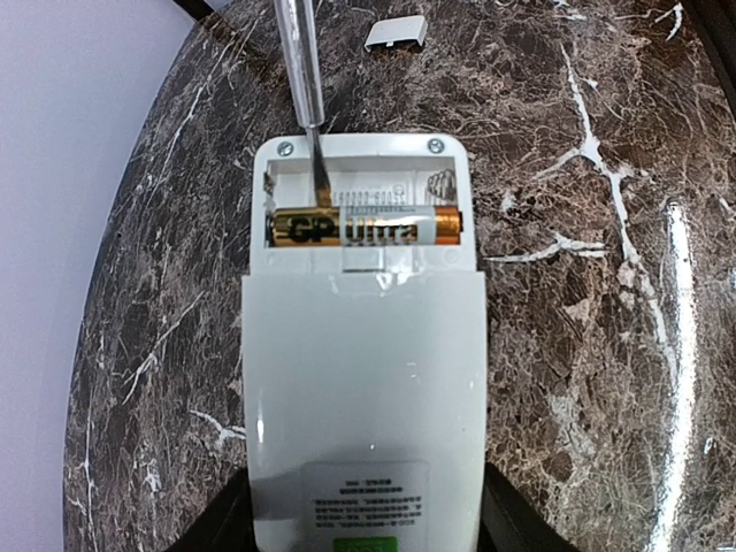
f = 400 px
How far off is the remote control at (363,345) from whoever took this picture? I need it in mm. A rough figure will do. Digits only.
82
